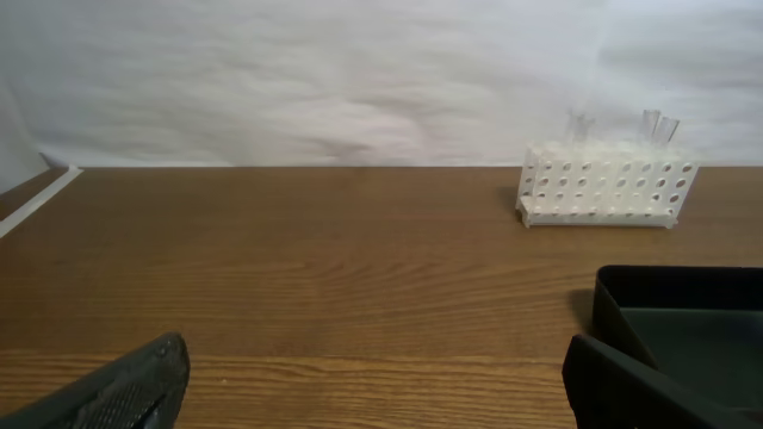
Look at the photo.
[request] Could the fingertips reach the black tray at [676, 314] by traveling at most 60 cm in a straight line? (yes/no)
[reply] yes
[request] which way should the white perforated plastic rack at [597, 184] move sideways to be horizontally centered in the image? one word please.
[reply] left
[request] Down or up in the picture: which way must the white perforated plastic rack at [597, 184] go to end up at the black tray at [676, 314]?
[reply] down
